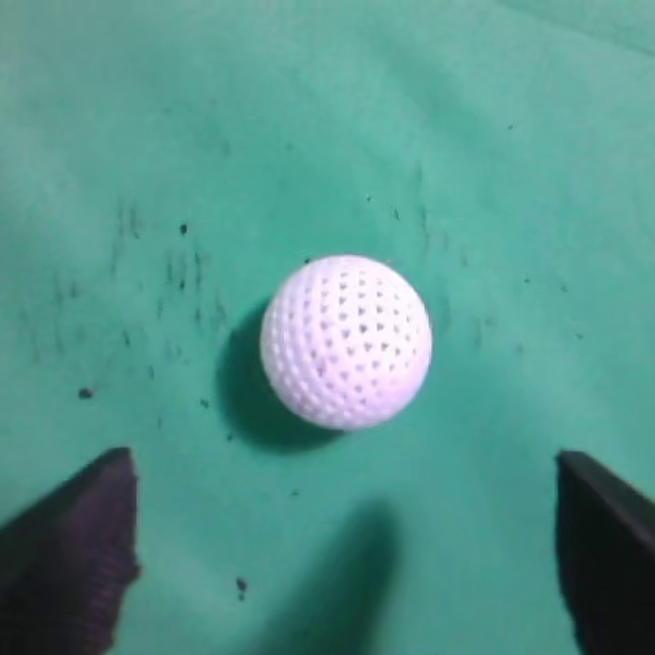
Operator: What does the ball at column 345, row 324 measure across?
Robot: It measures about 1.6 in.
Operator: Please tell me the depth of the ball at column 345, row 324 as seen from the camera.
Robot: Roughly 5.6 in.
